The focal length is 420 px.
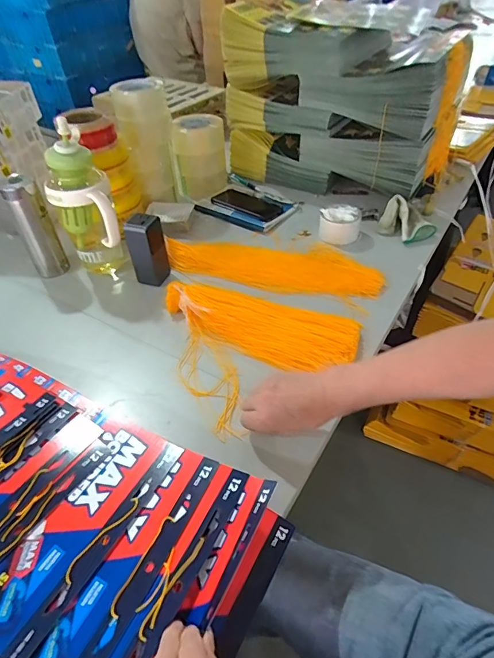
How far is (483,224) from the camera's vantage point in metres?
1.22

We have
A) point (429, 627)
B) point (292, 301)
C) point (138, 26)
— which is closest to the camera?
point (429, 627)

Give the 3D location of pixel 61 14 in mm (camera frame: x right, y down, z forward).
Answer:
(-705, -1199, 1589)

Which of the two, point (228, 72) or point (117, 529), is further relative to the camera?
point (228, 72)

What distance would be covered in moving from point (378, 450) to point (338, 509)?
21.9 centimetres

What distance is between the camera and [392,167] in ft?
2.89

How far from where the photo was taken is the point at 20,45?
66.56 inches

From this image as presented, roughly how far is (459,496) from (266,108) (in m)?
1.18

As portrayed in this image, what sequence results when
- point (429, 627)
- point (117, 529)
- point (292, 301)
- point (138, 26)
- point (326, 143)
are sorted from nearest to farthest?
1. point (117, 529)
2. point (429, 627)
3. point (292, 301)
4. point (326, 143)
5. point (138, 26)

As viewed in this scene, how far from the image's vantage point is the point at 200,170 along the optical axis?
1008mm

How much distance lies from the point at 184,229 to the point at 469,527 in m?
1.13

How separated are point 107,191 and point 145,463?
1.579ft

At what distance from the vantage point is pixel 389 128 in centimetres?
84.2

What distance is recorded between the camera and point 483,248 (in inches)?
46.20

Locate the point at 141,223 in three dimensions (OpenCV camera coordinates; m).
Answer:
(-0.181, -0.181, 0.715)

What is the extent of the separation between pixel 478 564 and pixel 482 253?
861mm

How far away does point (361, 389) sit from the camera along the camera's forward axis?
1.529 ft

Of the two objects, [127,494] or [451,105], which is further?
[451,105]

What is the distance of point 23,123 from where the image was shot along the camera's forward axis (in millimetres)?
831

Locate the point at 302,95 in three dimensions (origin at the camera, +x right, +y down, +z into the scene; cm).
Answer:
(11.7, -49.4, 88.3)

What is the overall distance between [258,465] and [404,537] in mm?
922

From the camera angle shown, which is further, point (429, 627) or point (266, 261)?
point (266, 261)

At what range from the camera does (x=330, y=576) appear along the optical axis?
21.80 inches
